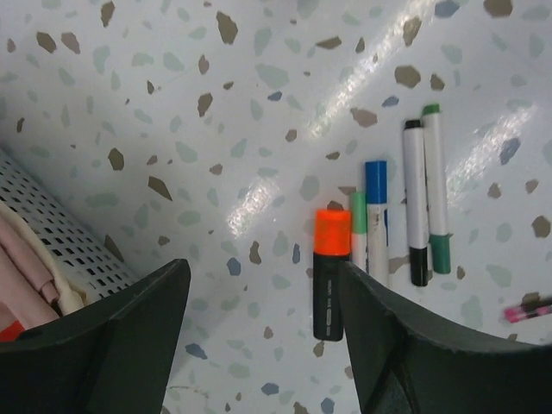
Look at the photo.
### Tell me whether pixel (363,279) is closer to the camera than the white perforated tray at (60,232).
Yes

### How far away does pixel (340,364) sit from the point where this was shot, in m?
Looks like 0.28 meters.

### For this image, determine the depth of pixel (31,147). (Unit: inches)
Roughly 12 inches.

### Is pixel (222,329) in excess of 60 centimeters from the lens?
No

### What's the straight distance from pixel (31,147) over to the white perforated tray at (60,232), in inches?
About 4 inches, straight-line.

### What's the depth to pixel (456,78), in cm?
Around 23 centimeters.

